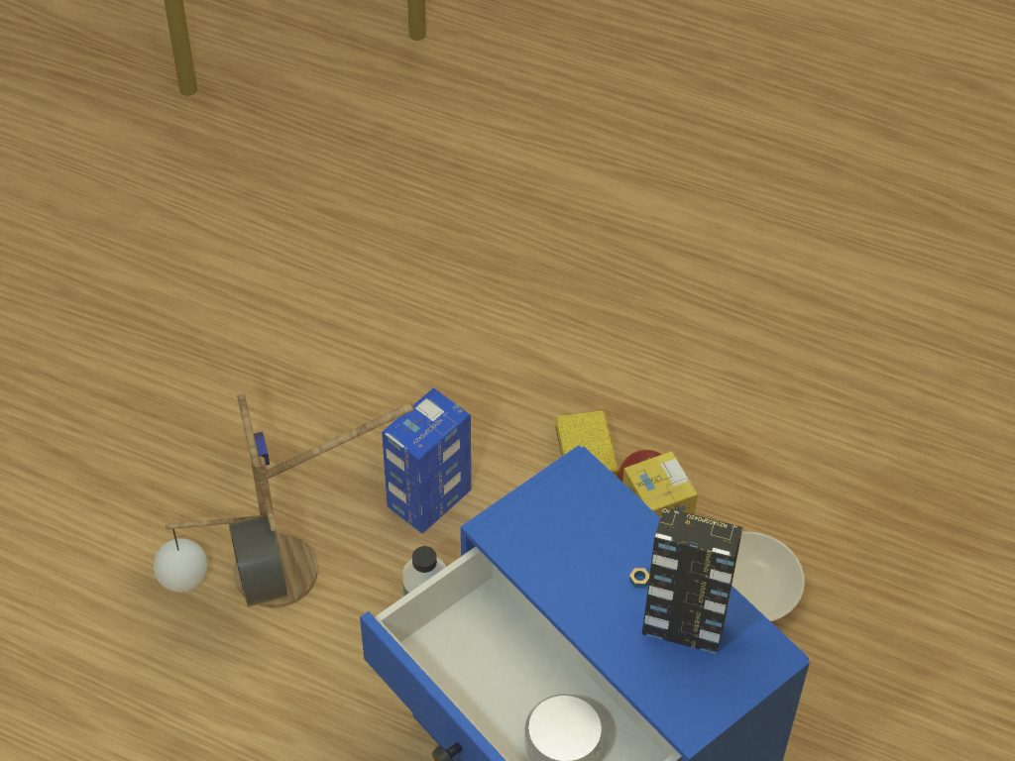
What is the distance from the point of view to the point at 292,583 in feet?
7.858

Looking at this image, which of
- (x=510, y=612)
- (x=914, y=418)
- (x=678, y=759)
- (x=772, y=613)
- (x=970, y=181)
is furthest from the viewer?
(x=970, y=181)

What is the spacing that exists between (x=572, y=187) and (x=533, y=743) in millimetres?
1089

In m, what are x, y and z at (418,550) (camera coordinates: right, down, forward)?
(-0.108, 0.207, 2.293)

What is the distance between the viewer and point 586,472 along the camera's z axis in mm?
2128

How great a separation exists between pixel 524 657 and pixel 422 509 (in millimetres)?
373

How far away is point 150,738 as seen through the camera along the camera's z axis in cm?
227.5

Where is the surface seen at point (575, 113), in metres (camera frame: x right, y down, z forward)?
(0.106, -0.417, 2.943)

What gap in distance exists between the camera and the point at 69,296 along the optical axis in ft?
8.867

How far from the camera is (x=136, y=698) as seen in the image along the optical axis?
2308 mm

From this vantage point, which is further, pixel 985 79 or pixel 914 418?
pixel 985 79

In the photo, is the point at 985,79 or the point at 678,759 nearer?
the point at 678,759

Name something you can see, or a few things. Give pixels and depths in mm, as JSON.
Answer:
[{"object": "box", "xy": [427, 460], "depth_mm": 2347}]

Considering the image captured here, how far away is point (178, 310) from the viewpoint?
105.86 inches

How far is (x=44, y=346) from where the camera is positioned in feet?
8.682

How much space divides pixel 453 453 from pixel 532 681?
40.8 cm

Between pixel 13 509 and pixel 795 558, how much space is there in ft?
3.345

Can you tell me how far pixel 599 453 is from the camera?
251.0 cm
